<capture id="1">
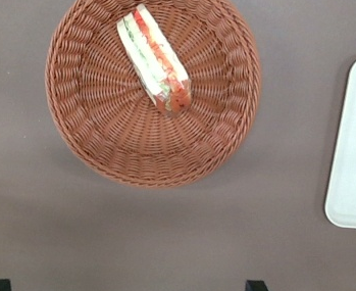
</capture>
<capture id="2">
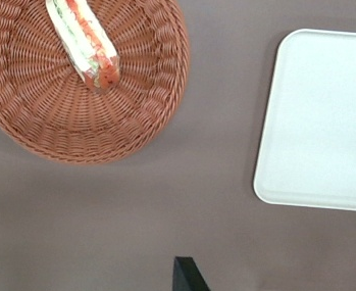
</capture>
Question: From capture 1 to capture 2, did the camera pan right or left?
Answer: right

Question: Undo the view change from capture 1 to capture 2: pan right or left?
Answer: left

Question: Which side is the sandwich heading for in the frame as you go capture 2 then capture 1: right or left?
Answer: right

